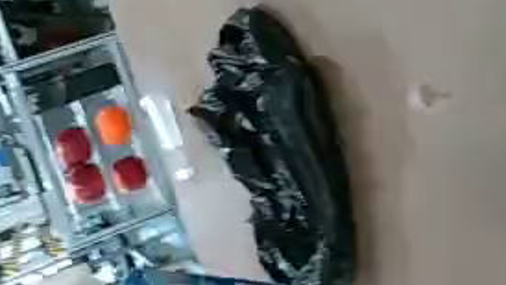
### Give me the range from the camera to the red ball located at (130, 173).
138.4 cm

